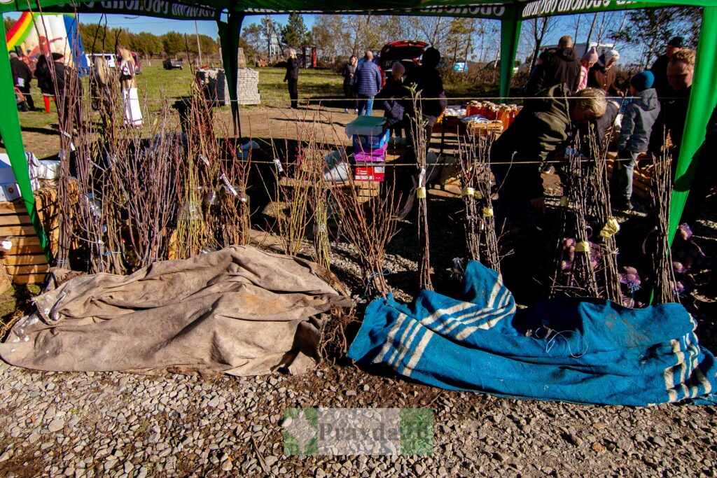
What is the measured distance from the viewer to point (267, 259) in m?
2.91

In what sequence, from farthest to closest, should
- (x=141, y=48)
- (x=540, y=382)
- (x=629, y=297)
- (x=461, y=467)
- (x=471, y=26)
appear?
(x=141, y=48)
(x=471, y=26)
(x=629, y=297)
(x=540, y=382)
(x=461, y=467)

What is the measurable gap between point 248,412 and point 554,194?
473 centimetres

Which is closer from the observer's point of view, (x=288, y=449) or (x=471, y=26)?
(x=288, y=449)

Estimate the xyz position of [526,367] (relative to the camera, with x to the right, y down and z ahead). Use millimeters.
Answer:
(893, 686, 2400)

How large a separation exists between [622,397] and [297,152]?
2411mm

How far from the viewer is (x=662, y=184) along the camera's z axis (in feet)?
9.43

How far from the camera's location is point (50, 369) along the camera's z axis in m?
2.49

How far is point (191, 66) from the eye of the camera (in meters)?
3.03

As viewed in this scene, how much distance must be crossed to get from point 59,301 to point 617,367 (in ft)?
10.2

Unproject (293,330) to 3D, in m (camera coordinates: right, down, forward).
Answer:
(-0.38, 0.53, 2.59)

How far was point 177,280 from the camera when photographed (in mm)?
2779

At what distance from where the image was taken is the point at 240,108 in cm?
1141

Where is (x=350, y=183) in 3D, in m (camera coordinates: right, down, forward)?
(-0.05, -0.38, 3.08)

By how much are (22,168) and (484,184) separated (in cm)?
318

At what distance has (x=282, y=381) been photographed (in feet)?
8.23

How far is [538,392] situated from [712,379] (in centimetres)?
91

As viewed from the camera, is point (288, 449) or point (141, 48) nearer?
point (288, 449)

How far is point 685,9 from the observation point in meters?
12.8

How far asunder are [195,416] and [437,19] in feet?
67.5

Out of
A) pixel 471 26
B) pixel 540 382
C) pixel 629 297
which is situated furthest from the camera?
pixel 471 26

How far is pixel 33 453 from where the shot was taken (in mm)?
2031

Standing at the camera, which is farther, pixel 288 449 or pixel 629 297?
pixel 629 297
